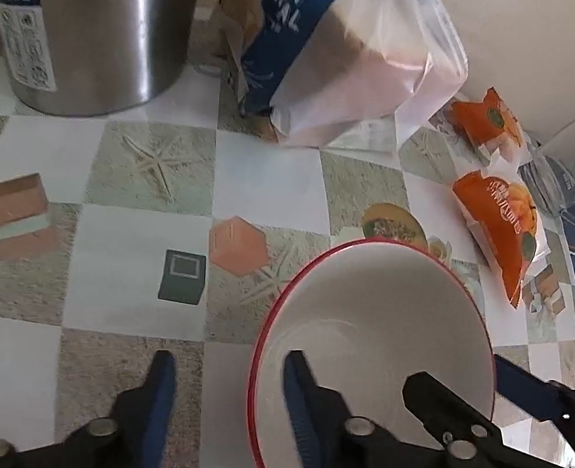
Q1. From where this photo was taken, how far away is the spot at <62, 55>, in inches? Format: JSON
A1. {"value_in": 5.4}

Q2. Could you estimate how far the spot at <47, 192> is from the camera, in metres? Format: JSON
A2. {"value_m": 0.152}

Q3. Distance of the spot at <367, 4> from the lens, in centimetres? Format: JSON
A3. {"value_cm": 13.2}

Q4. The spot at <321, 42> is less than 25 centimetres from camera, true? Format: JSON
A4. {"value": true}

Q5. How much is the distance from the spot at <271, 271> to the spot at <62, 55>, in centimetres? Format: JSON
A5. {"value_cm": 15.9}

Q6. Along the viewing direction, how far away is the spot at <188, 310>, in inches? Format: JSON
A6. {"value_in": 6.2}

